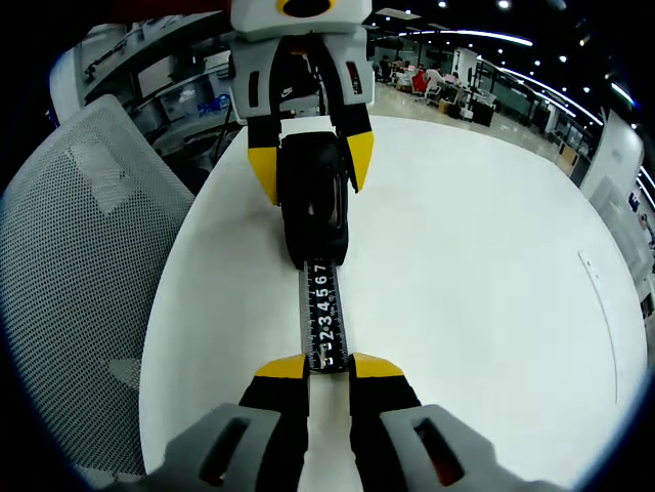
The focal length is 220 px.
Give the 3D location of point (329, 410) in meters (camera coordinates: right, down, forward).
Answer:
(-0.001, 0.094, 0.105)

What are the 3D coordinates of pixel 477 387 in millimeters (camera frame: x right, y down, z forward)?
(103, 94, 104)

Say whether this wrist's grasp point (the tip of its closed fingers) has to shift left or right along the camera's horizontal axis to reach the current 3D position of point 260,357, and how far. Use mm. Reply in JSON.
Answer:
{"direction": "left", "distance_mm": 50}

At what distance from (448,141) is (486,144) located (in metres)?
0.172

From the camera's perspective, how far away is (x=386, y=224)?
0.199m

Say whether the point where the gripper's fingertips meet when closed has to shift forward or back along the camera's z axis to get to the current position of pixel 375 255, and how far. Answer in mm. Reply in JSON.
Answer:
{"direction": "forward", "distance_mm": 51}

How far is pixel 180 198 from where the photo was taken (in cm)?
22.7

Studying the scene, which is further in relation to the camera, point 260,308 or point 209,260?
point 209,260

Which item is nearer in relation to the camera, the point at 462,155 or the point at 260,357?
the point at 260,357

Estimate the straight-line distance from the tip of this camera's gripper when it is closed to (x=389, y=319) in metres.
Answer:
0.043

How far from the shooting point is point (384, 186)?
24.1 cm

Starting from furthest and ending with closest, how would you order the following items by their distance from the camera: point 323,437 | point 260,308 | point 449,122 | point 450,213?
point 449,122 → point 450,213 → point 260,308 → point 323,437

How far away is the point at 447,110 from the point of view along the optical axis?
3219 millimetres

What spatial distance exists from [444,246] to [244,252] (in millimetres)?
183

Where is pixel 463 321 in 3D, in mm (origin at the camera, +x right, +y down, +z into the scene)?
(101, 52, 138)

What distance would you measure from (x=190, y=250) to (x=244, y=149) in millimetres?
228

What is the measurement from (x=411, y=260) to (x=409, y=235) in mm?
30

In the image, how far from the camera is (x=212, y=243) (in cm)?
18.7

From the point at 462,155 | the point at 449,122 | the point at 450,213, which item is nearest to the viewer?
the point at 450,213

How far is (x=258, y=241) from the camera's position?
0.615 ft

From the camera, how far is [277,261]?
17.3 cm

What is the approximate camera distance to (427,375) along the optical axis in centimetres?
11.6

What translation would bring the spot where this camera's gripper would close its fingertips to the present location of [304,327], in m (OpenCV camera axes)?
(-0.022, -0.012, 0.014)

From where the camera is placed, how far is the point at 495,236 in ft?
0.635

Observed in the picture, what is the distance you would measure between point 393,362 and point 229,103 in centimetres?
123.1

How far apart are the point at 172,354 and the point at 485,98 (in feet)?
18.638
